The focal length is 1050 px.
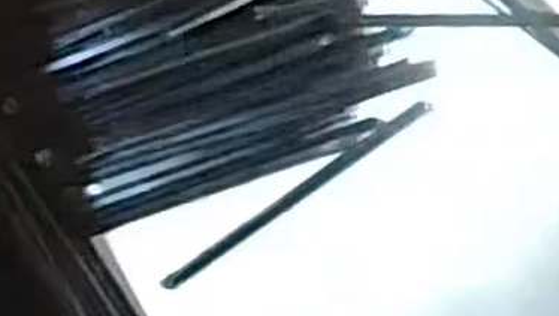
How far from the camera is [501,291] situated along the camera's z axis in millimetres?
333

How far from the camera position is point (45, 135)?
337 millimetres

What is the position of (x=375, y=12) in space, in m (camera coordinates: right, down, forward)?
(0.031, -0.046, 0.336)

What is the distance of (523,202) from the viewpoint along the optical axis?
33.3cm

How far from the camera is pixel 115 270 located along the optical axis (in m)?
0.334

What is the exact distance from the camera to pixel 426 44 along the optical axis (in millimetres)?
336

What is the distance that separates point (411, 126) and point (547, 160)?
0.046m

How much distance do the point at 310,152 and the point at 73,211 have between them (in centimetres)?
7.5

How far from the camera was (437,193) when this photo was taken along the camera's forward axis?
1.102ft

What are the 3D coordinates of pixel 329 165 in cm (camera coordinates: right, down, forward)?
(1.6, 0.2, 33.7)

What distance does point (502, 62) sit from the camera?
33.4 centimetres

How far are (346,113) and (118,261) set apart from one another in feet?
0.278

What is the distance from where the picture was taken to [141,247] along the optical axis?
33.7cm

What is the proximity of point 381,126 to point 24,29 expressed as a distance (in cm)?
11.3

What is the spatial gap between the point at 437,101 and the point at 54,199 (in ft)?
0.404

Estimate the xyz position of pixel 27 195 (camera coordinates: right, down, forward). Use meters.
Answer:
(-0.076, 0.012, 0.333)

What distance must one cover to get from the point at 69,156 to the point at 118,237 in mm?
29

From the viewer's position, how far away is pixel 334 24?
0.336 m
